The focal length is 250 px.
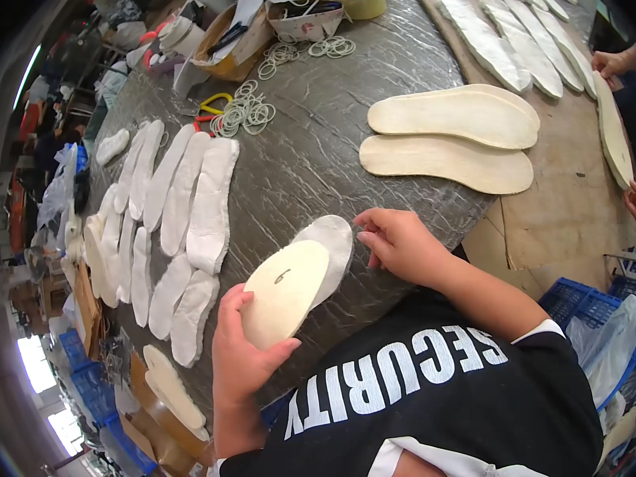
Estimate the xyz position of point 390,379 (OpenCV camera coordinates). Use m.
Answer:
(0.075, 0.144, 0.213)

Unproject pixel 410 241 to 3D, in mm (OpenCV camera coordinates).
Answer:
(99, 2, 250)

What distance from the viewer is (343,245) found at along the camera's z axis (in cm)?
35.4

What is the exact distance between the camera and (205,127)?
1.533ft

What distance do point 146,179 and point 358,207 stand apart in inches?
21.12

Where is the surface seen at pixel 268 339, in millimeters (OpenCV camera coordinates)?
(-60, 121, 271)

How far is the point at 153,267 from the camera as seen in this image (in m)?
0.519

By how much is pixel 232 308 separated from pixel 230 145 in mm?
315

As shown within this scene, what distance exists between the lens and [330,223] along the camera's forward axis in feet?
1.190

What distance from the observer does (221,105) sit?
457 millimetres

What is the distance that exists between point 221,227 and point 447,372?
1.360ft

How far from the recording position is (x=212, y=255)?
0.420m

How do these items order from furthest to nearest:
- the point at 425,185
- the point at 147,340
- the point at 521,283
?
the point at 521,283 > the point at 147,340 > the point at 425,185

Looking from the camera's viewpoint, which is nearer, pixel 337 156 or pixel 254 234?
pixel 337 156

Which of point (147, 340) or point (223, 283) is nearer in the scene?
point (223, 283)

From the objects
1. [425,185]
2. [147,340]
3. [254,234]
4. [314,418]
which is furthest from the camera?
[147,340]

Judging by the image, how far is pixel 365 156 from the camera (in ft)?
1.149

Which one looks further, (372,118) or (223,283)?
(223,283)

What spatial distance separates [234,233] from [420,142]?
0.351m

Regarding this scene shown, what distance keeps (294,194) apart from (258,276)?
156mm

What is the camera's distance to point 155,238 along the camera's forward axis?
0.513m

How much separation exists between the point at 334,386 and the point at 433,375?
0.346 feet

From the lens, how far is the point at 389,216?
10.75 inches
